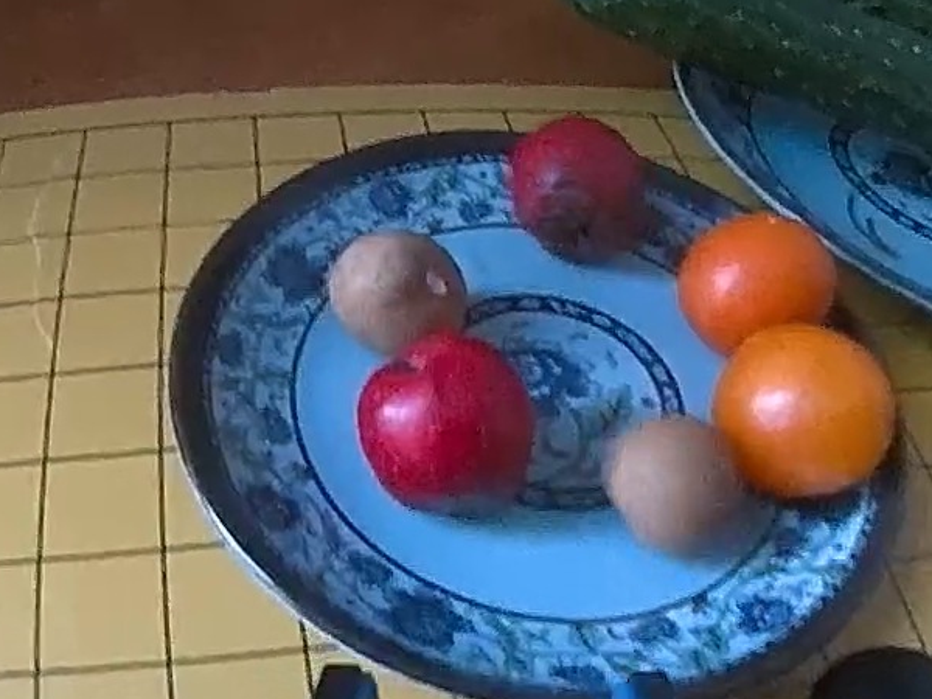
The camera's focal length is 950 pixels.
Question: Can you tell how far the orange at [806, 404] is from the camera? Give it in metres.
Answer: about 0.164 m

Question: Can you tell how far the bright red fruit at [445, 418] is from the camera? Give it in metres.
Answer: about 0.153 m

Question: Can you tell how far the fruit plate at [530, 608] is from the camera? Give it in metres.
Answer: about 0.162 m

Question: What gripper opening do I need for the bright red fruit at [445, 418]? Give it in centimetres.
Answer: about 2.9 cm

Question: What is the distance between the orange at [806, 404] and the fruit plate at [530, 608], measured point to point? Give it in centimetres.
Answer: about 6.1 cm

